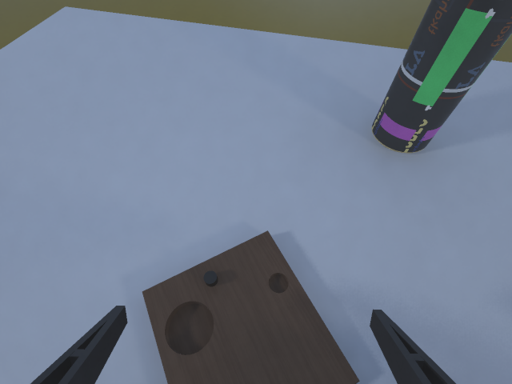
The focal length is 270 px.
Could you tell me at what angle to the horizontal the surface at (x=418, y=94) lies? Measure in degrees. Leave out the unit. 90
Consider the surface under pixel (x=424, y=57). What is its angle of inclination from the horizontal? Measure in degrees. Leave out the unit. 90
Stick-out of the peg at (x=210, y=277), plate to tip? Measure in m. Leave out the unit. 0.007
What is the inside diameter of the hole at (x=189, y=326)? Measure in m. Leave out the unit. 0.029
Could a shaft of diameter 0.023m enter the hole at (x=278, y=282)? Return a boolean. False
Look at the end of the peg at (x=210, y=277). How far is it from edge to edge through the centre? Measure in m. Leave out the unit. 0.008
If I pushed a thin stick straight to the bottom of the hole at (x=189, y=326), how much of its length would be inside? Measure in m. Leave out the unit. 0.008
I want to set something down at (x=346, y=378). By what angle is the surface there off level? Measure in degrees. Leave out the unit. 0
